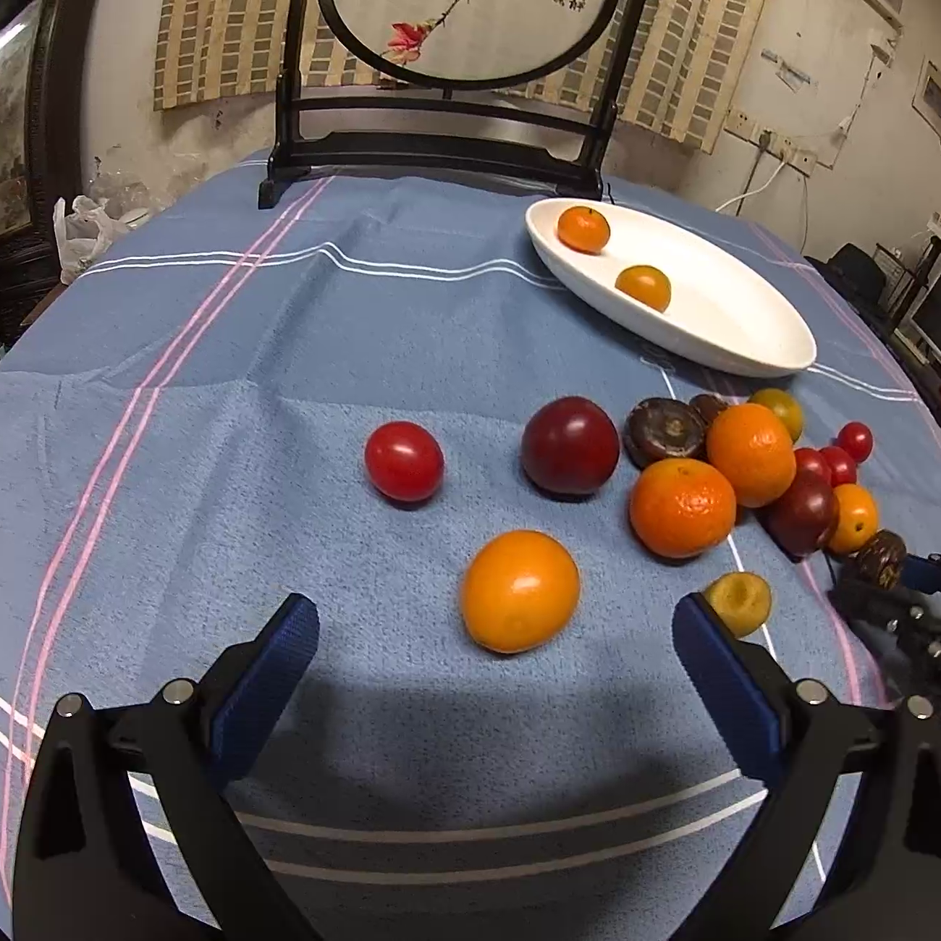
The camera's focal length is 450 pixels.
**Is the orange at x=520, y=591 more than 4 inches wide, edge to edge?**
No

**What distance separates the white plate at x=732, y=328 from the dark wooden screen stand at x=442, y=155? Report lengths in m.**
0.347 metres

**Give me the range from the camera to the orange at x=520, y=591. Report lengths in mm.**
119 millimetres

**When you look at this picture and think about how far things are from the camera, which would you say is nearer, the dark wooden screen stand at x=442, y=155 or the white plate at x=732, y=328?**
The white plate

